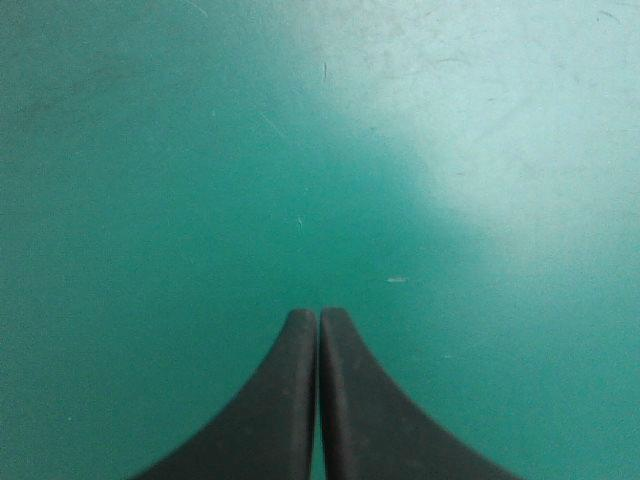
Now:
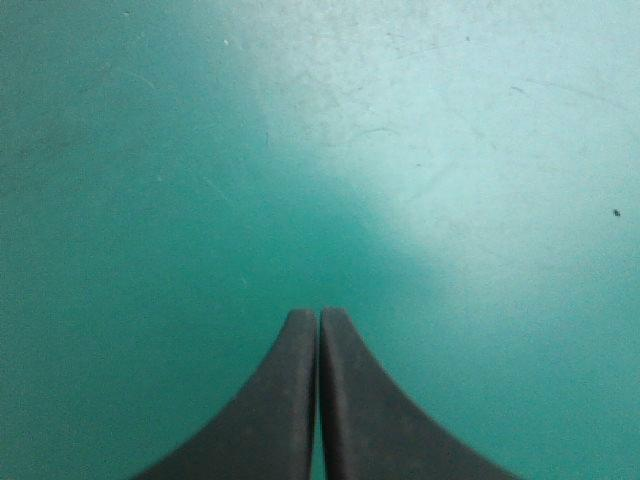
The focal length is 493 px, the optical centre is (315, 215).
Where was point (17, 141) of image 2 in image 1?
[70, 72]
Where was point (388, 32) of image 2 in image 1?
out of view
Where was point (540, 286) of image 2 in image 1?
[620, 234]
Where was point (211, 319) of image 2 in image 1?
[263, 260]
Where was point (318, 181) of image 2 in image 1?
[378, 117]
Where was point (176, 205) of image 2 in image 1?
[229, 141]
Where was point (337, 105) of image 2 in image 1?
[402, 33]
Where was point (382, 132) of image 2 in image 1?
[451, 63]
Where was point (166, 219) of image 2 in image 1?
[218, 155]
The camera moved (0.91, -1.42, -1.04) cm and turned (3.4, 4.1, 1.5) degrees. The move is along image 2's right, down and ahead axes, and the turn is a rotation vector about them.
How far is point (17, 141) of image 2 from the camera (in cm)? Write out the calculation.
In image 1: (70, 72)
Lens distortion: small
With the camera's turn undone = (70, 72) rotated by (-3.4, -4.1, -1.5) degrees = (25, 105)
Shift in y = 105 - 141 = -36 px
Pixels from centre = 105 - 215 = -110 px
Depth = (focal length · move down - pixels from centre · move ahead) / shift = (493 · (-1.42) - (-110) · (-1.04)) / (-36) = (-700.06 - 114.4) / (-36) = -814.46 / (-36) = 22.6 cm
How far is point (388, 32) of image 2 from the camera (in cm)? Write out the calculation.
In image 1: out of view, so can't triangulate
Depth ≈ 21.6 cm
